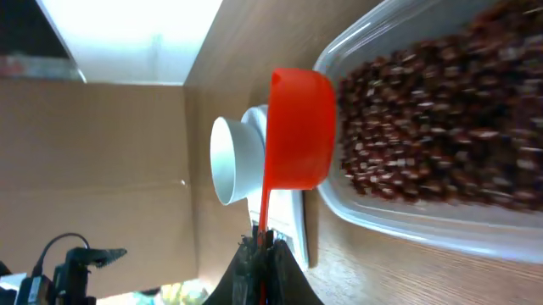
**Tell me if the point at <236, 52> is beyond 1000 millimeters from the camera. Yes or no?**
no

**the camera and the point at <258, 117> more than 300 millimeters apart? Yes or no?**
yes

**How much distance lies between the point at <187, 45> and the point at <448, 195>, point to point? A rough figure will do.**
841 millimeters

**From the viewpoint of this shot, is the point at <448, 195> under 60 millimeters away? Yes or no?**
no

